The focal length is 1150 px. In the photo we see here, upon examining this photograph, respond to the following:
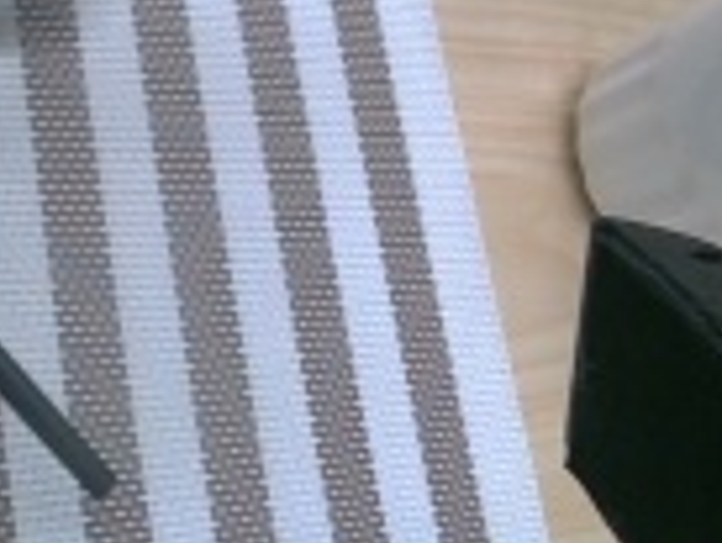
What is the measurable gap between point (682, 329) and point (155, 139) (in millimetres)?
128

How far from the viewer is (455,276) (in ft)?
0.767

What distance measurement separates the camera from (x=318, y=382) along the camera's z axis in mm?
209

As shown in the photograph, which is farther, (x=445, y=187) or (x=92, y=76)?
(x=445, y=187)

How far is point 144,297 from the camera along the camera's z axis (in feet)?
0.633

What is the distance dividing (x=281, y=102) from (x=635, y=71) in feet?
0.250

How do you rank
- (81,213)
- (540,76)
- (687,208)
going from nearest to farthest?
(81,213), (687,208), (540,76)

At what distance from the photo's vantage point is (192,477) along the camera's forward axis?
19.0 cm

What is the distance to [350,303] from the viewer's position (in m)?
0.217

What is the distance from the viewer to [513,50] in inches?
10.24

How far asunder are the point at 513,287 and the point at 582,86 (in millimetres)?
56

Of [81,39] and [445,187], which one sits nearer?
[81,39]

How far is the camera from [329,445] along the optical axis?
8.16 inches

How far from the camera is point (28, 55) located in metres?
0.191

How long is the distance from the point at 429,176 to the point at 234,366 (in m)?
0.063

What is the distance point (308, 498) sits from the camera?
0.202 meters

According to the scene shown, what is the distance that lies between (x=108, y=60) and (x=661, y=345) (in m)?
0.133

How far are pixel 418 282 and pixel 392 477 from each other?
0.127 ft

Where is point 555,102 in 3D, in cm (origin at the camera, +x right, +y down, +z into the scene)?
(4.2, -3.8, 26.3)

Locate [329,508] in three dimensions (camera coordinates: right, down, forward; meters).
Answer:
(-0.006, 0.042, 0.204)

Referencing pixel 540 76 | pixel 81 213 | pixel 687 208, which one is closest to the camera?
pixel 81 213

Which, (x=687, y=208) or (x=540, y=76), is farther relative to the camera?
(x=540, y=76)

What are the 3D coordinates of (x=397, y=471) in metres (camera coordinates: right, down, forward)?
(0.006, 0.036, 0.214)
